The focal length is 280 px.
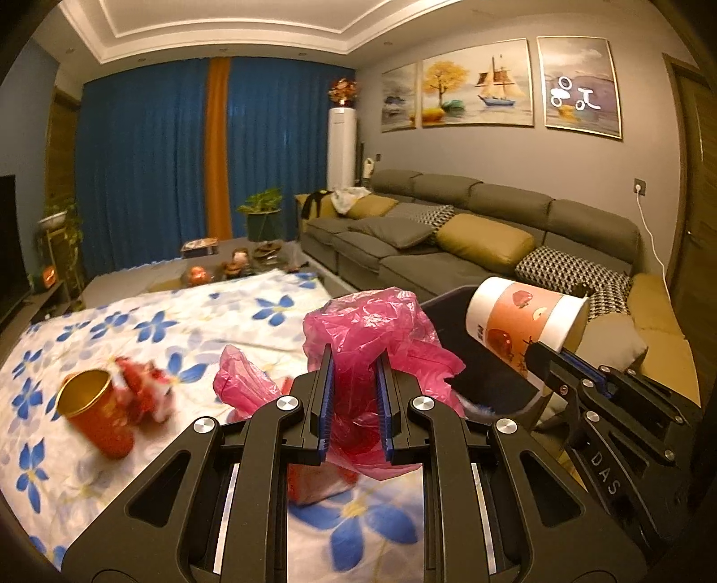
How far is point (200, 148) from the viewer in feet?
7.961

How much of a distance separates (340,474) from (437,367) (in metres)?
0.153

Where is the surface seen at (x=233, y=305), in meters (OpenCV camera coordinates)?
(-0.234, 0.039, 0.488)

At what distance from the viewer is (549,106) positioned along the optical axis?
4.015 feet

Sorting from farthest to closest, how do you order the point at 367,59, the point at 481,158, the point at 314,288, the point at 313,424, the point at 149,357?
1. the point at 367,59
2. the point at 481,158
3. the point at 314,288
4. the point at 149,357
5. the point at 313,424

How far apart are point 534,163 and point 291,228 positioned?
2778 millimetres

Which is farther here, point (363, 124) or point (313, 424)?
point (363, 124)

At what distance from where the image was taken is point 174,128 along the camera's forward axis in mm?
2171

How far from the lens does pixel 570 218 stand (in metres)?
1.218

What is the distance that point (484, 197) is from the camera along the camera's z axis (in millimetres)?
1753

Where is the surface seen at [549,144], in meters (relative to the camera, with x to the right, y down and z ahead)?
(1.348, -0.973, 1.341)

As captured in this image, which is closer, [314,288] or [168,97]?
[314,288]

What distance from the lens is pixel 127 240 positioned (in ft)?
7.477

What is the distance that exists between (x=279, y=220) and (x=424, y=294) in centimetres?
83.3

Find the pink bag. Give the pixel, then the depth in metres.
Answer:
(377,332), 0.111 metres

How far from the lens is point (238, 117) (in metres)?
2.515

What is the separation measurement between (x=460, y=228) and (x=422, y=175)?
3.033 feet

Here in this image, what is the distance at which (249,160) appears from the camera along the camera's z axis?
278.5 cm
